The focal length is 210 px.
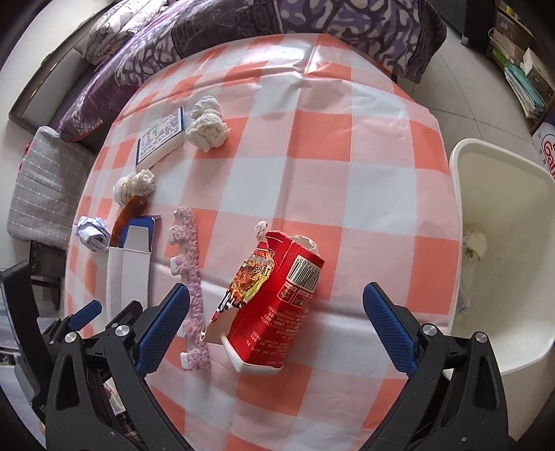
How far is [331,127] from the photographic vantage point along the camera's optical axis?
0.594 feet

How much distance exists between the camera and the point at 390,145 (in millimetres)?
159

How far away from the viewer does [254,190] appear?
189 mm

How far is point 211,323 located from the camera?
0.419 ft

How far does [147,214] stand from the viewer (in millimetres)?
232

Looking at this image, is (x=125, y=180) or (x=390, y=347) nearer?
(x=390, y=347)

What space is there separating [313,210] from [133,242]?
7.46 inches

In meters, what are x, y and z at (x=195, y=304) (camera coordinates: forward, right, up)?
(0.170, -0.073, -0.068)

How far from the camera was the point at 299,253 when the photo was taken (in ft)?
0.40

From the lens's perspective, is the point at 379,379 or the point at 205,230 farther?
the point at 205,230

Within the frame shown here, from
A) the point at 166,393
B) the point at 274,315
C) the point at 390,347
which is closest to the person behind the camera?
the point at 390,347

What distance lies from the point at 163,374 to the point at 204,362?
7.6 cm

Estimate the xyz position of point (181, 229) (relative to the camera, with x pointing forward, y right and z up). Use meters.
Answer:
(0.180, -0.087, -0.002)

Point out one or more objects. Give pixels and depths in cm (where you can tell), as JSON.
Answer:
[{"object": "white plastic bin", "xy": [502, 215]}, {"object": "torn red snack box", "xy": [273, 305], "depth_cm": 11.7}]

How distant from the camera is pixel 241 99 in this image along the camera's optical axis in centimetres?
22.6

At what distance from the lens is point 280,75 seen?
212 millimetres

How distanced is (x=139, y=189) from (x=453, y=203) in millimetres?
329

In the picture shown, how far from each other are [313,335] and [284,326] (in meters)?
0.04
